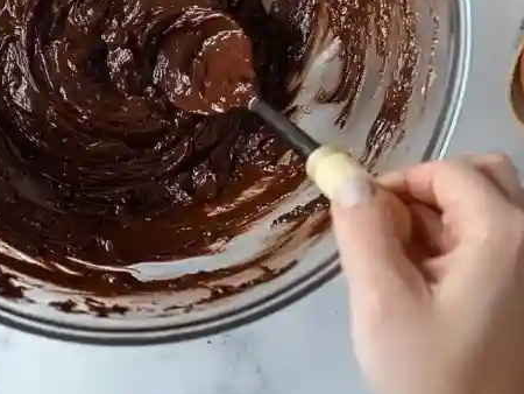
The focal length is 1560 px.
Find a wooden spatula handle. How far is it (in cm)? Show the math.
Position in the image: (345, 169)
Edge pixels: (310, 154), (413, 226)
Apparent size = √((413 - 310)² + (226 - 154)²) = 126 px
Physical size ≈ 4.6 cm
Depth = focal length · physical size / apparent size = 1560 · 4.6 / 126 = 57.0 cm
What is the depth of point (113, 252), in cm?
67.5
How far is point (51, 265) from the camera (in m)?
0.666
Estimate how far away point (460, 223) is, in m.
0.568
